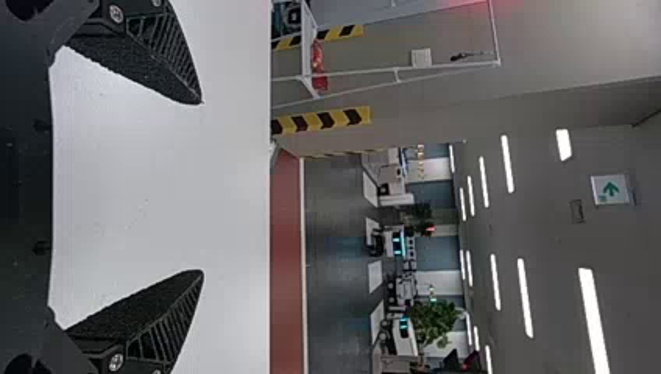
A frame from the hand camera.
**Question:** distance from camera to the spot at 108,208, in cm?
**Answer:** approximately 30.4 centimetres

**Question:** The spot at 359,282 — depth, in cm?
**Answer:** approximately 562.7 centimetres

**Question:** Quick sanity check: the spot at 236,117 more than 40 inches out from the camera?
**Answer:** no

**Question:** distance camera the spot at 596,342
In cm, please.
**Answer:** approximately 331.1 centimetres

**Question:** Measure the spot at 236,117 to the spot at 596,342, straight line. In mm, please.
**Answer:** approximately 4232 millimetres

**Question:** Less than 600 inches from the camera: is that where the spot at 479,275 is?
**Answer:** yes

